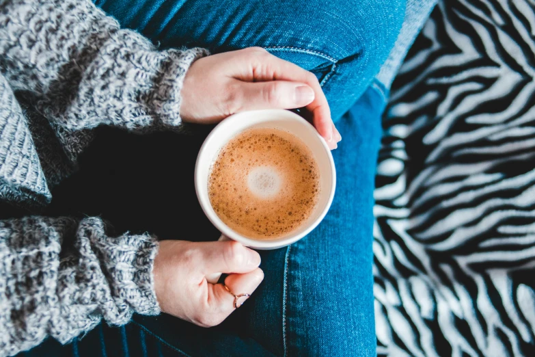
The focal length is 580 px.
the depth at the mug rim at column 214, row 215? 38.5 cm
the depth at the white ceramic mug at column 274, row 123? 43.0 cm
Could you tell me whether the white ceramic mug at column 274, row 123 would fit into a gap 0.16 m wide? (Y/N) Y
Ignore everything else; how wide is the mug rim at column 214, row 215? 9.3 cm
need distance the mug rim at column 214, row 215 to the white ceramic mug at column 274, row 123 8.8 cm
